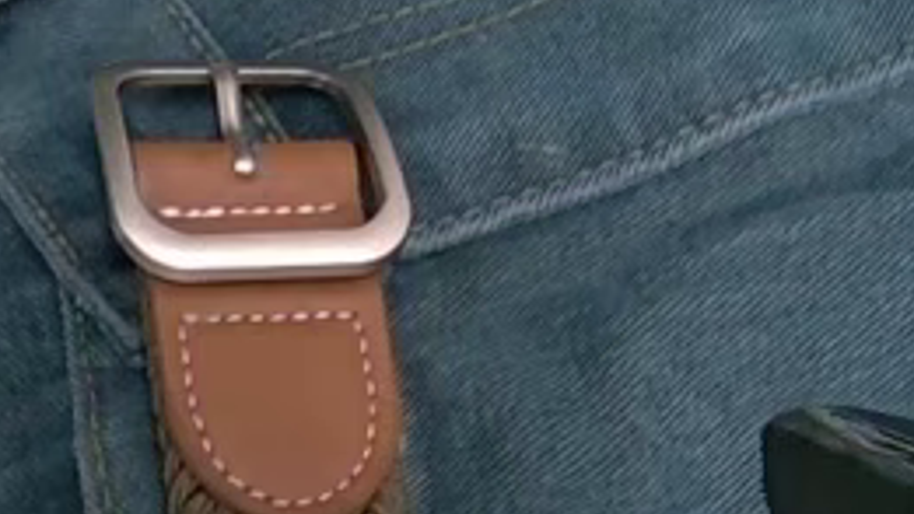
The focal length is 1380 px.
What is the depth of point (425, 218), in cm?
20.5
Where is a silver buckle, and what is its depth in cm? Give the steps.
Location: (274, 253)
Opposite edges: (106, 174), (400, 174)
Size in pixels = 400 - 106 = 294 px
Physical size: about 4.1 cm
Depth = focal length * physical size / size in pixels = 1380 * 4.1 / 294 = 19.2 cm
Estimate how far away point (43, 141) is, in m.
0.21
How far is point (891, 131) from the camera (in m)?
0.20
